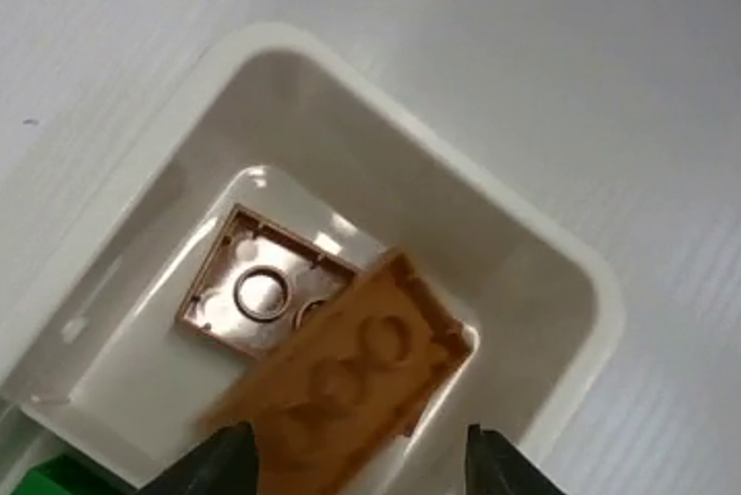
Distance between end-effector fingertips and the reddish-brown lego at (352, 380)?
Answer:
2.9 centimeters
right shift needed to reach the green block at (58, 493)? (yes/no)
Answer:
No
